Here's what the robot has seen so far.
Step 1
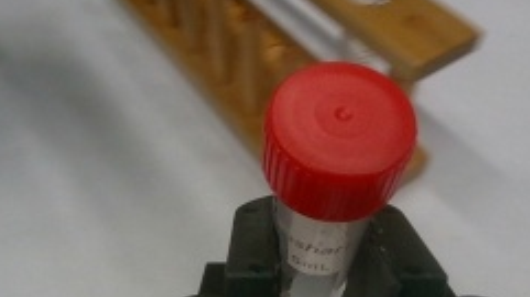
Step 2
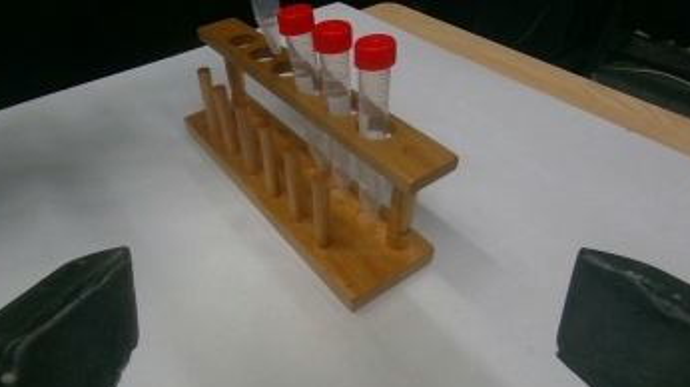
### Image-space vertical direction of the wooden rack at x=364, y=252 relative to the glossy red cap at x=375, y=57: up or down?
down

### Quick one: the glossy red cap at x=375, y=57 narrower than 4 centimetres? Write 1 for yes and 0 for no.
1

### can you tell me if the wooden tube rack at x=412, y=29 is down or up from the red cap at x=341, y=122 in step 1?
up

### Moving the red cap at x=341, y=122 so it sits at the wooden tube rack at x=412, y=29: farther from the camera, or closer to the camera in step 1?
farther

